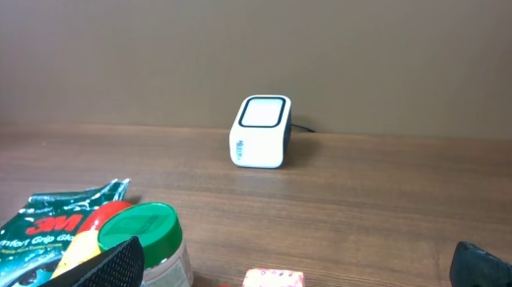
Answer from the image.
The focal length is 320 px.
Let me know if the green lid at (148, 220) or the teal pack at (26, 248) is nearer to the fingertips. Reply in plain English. The closer one is the green lid.
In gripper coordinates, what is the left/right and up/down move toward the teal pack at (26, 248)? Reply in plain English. Go 30.4 cm left and 18.6 cm down.
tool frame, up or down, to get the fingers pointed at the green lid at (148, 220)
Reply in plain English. Move down.
